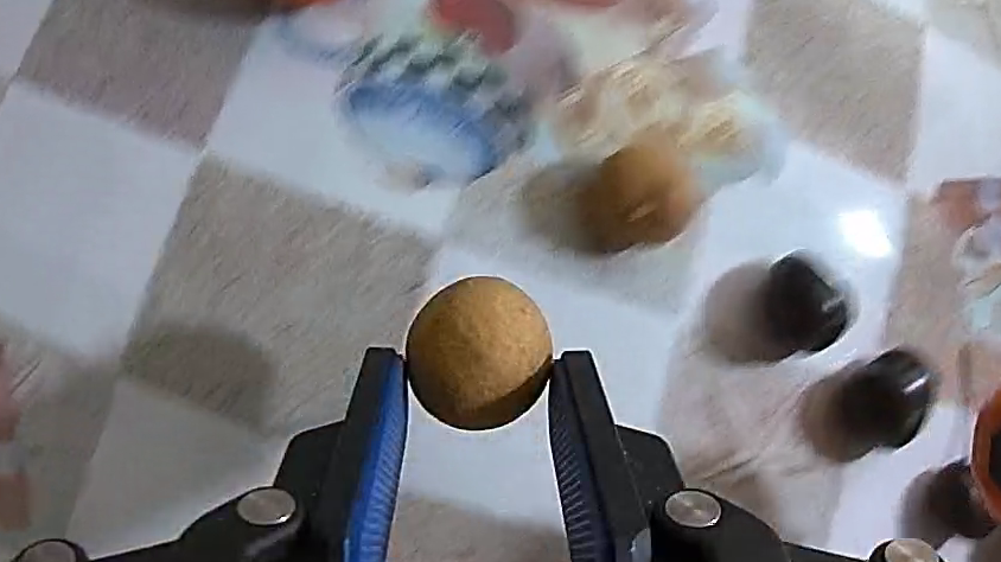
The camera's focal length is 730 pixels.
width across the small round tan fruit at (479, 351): 0.025 metres.
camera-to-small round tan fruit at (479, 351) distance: 0.117 metres.
